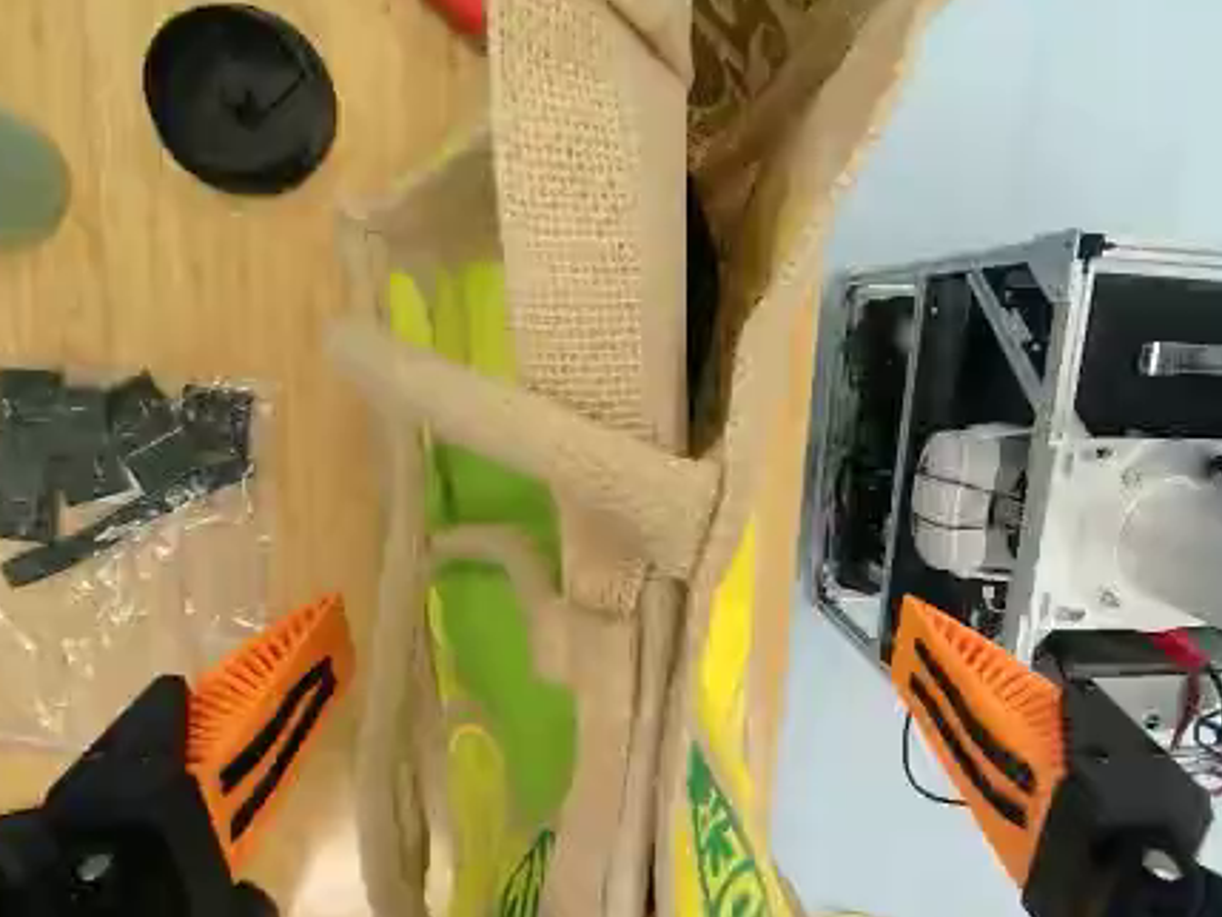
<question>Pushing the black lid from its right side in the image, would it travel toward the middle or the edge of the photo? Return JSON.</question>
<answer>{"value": "the edge"}</answer>
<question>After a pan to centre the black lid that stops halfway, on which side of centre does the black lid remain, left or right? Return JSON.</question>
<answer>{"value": "left"}</answer>
